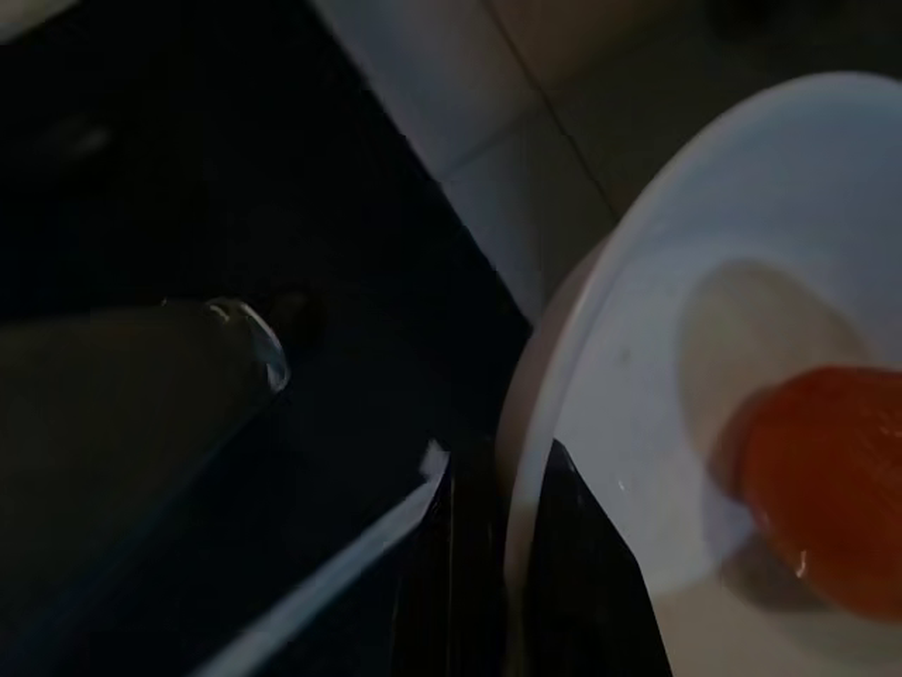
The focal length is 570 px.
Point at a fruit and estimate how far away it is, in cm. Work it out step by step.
Pixel: (825, 480)
Opposite edges: (820, 368), (820, 593)
Apparent size = 593 − 368 = 225 px
Real size ≈ 4.8 cm
Depth = focal length × real size / apparent size = 570 × 4.8 / 225 = 12.2 cm
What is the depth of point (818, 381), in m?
0.126
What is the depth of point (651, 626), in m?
0.065
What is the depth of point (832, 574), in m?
0.118
